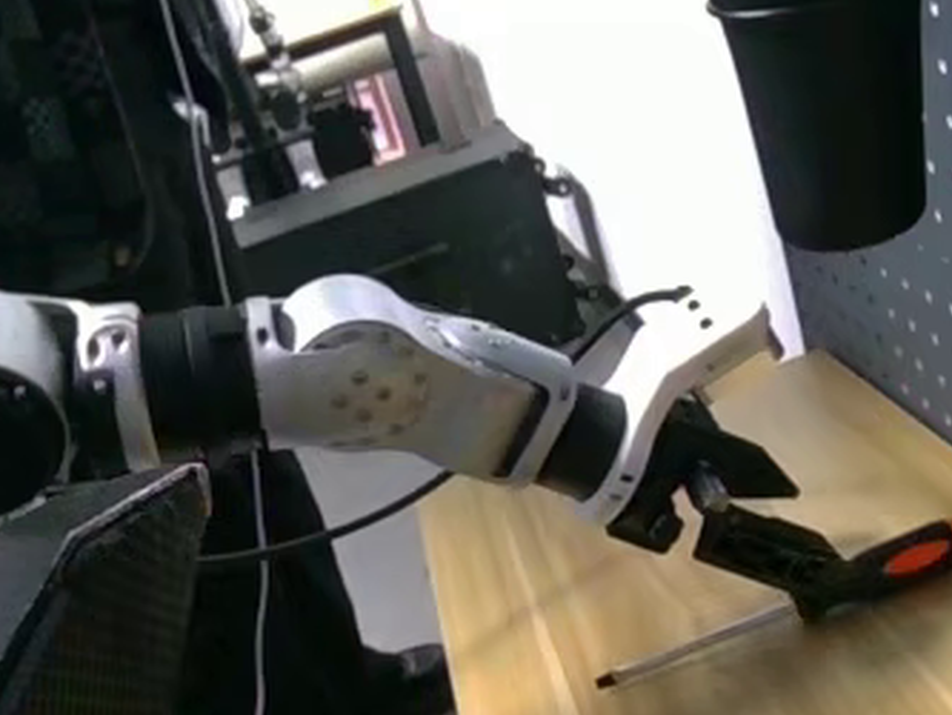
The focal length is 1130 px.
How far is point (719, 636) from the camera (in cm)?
50.8
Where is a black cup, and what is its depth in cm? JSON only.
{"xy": [821, 35], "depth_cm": 38.4}
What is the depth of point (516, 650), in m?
0.55
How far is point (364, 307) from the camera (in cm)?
42.1
